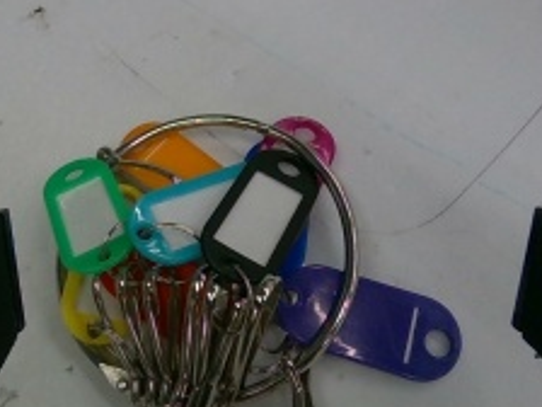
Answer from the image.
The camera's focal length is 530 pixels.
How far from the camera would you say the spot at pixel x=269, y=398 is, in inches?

5.4

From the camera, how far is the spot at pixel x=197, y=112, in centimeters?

17.5

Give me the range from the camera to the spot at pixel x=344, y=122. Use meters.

0.170

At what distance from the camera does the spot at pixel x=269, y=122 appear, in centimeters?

17.2

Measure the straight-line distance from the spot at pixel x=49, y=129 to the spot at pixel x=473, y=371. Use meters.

0.149

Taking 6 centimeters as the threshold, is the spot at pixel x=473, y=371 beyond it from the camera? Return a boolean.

True

